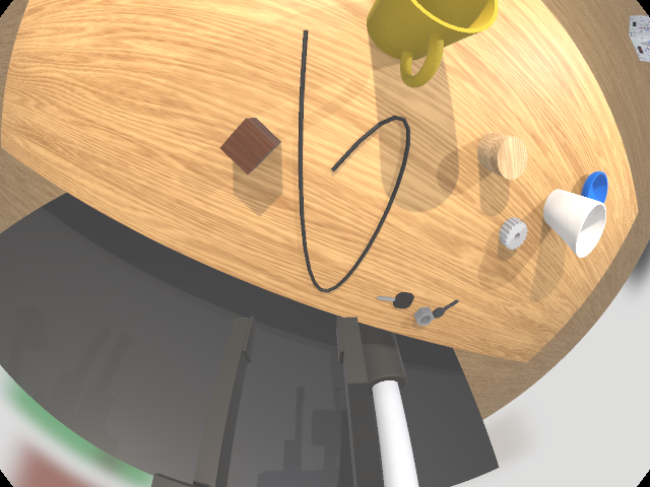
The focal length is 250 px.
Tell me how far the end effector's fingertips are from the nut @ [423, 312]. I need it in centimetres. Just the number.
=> 27
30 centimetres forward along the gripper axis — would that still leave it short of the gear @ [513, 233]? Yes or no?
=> no
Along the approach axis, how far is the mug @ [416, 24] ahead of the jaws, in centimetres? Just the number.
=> 8
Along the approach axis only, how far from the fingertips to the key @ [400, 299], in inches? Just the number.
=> 6
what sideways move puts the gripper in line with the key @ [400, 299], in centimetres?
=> 12 right
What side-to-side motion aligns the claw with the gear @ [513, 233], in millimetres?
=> 265 right
